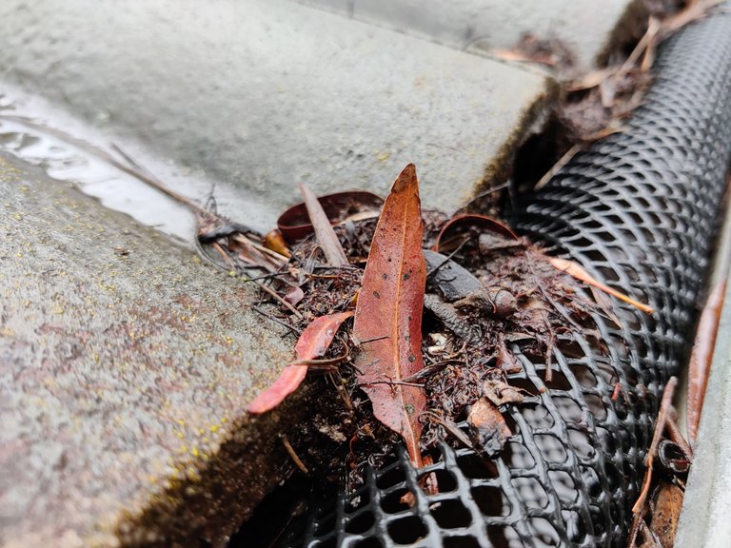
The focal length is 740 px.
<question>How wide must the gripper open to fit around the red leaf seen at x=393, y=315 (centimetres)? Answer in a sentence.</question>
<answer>The estimated width of the red leaf seen at x=393, y=315 is 1.7 centimetres.</answer>
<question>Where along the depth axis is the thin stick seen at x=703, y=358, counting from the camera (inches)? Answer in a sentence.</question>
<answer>The thin stick seen at x=703, y=358 has a depth from the camera of 9.4 inches.</answer>
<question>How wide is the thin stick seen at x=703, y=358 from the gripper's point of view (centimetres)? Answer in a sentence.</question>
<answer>In reality, the thin stick seen at x=703, y=358 is 0.7 centimetres wide.</answer>
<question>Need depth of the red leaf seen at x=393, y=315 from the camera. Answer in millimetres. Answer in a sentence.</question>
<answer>Measured from the camera, the red leaf seen at x=393, y=315 is 200 millimetres away.</answer>
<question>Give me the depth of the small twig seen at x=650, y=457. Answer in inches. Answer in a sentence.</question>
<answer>From where the picture was taken, the small twig seen at x=650, y=457 is about 8.3 inches away.</answer>
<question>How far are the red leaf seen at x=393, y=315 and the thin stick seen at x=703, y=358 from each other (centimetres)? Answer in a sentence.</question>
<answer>From the red leaf seen at x=393, y=315 to the thin stick seen at x=703, y=358 it is 11.0 centimetres.</answer>
